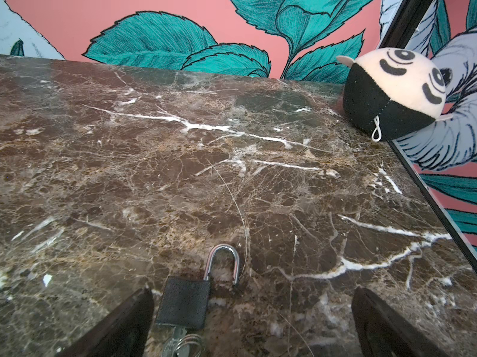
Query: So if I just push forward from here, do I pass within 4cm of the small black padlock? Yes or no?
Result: no
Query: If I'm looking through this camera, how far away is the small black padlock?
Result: 14.0cm
